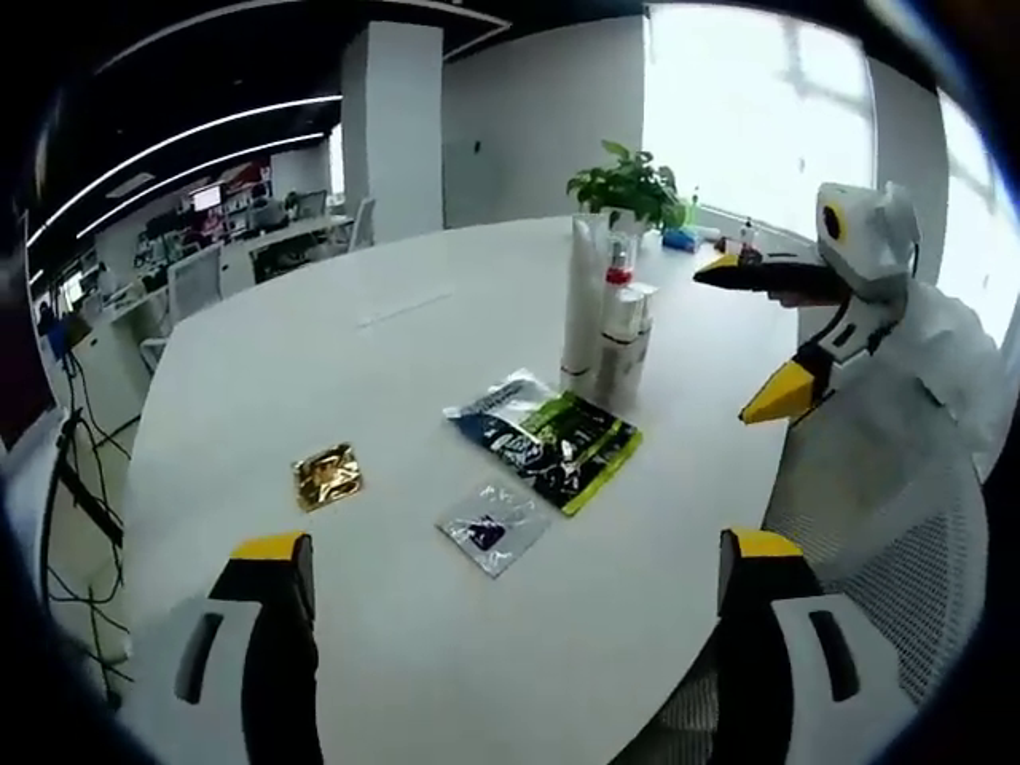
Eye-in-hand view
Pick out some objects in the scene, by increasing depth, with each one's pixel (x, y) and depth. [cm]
silver square packet: [496, 523], 23.4 cm
gold foil packet: [332, 474], 26.3 cm
bottle with red cap: [619, 327], 28.8 cm
green potted plant: [639, 196], 85.6 cm
white office chair: [362, 233], 172.0 cm
gray mesh chair: [311, 204], 282.9 cm

